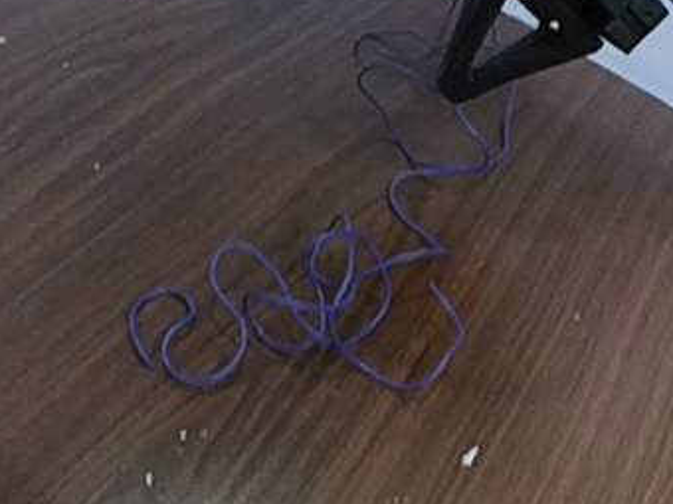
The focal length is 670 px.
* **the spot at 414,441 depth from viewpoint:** 26 cm
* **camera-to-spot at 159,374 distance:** 26 cm
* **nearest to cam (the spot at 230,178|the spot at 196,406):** the spot at 196,406
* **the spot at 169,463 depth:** 23 cm
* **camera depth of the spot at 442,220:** 34 cm
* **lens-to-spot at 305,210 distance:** 33 cm
